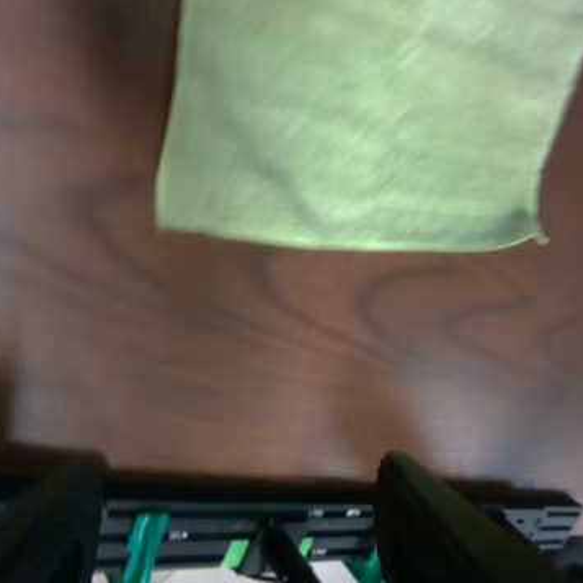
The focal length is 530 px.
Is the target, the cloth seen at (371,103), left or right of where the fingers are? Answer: right
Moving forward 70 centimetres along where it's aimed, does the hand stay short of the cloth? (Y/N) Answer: N
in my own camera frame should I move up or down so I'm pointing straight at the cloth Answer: up
